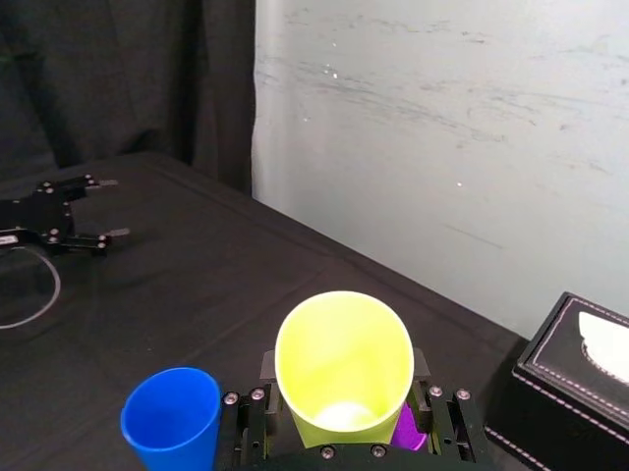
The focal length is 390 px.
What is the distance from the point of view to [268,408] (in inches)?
5.94

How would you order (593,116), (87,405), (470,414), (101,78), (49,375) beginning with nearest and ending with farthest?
1. (470,414)
2. (87,405)
3. (49,375)
4. (593,116)
5. (101,78)

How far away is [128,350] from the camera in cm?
40.2

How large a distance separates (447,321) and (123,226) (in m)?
0.497

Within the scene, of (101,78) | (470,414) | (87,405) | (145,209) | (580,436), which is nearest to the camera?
(470,414)

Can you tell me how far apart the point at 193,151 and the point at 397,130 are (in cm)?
49.8

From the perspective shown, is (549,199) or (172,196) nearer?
(549,199)

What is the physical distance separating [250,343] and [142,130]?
0.635 meters

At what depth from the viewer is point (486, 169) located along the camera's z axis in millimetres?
656

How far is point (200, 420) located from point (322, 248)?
0.315m

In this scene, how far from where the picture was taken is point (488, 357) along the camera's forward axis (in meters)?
0.415

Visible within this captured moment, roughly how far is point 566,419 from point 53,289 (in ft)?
1.797

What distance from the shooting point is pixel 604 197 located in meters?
0.551

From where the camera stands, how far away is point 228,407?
0.149 meters

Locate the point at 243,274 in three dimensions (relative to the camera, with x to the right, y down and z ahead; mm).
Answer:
(-101, 44, 520)

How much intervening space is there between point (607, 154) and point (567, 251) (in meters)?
0.159

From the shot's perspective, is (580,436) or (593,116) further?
(593,116)

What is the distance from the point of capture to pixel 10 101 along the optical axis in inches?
27.07

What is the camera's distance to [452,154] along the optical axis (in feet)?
2.259

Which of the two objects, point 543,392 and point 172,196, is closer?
point 543,392

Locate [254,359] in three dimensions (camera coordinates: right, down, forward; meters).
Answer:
(-0.067, 0.123, 0.401)

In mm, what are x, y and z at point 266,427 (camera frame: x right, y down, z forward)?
(-20, 71, 147)

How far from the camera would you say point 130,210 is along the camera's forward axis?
2.126 feet
